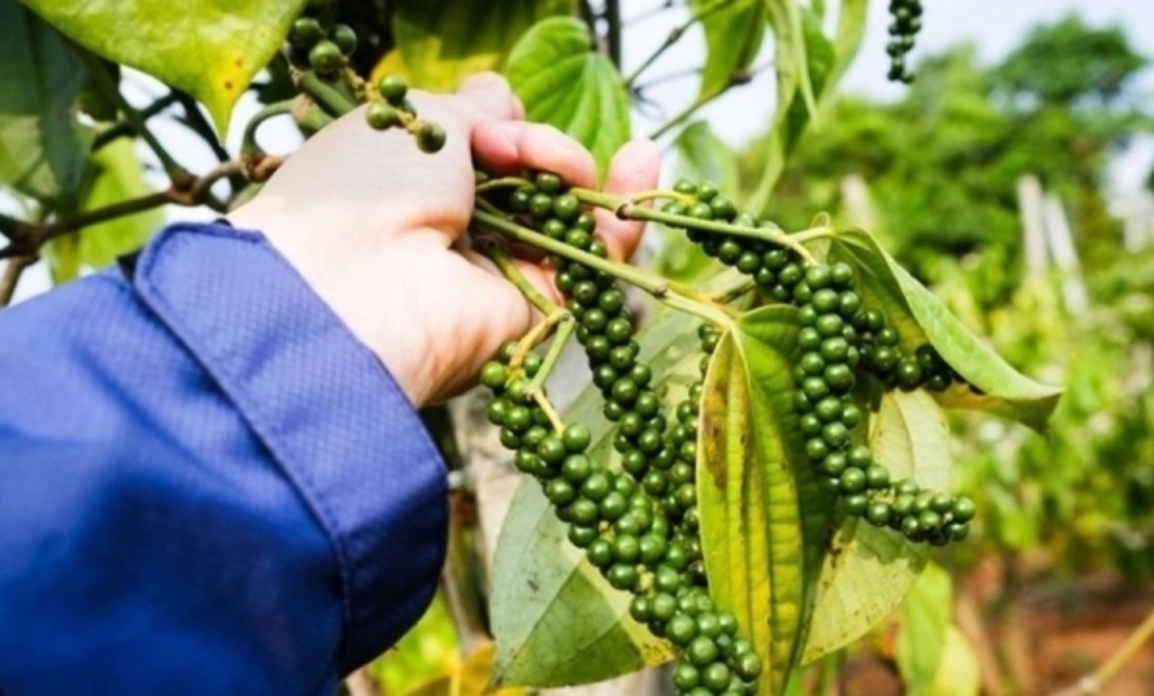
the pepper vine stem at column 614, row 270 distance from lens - 650 mm
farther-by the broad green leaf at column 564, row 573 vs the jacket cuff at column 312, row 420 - 103 mm
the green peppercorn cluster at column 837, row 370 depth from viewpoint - 651 mm
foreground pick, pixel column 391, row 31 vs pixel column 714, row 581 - pixel column 714, row 581
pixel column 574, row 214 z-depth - 677 mm
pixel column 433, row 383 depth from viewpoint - 687 mm
